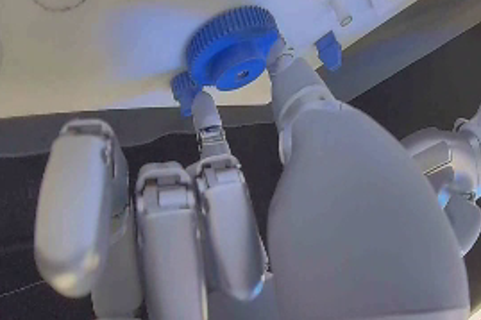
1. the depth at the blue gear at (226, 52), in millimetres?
132 mm
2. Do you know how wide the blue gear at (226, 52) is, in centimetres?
5.6 cm
